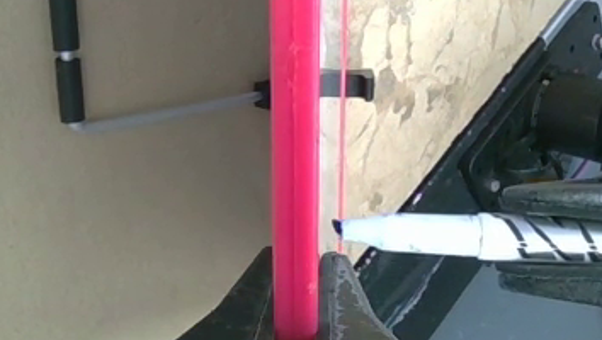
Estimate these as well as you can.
Camera-to-spot at pixel (58, 300) range?
1) 52.5 cm
2) 13.7 cm
3) 33.5 cm
4) 21.4 cm
3
Distance of the spot at pixel (504, 174) from the lens?
1) 56.4 cm
2) 30.9 cm
3) 17.0 cm
4) 102.9 cm
1
Which is further into the scene, the spot at pixel (415, 334) or the spot at pixel (405, 84)?
1) the spot at pixel (405, 84)
2) the spot at pixel (415, 334)
2
How far from the camera would you say the spot at pixel (408, 48) is?
1) 65.2 cm
2) 45.7 cm
2
For this image, determine the depth of the spot at pixel (419, 145).
1) 49.0 cm
2) 31.2 cm
1
How far away from the viewer does the spot at pixel (470, 182) sit?
1) 197.8 cm
2) 53.5 cm
3) 102.9 cm
4) 380.1 cm
2
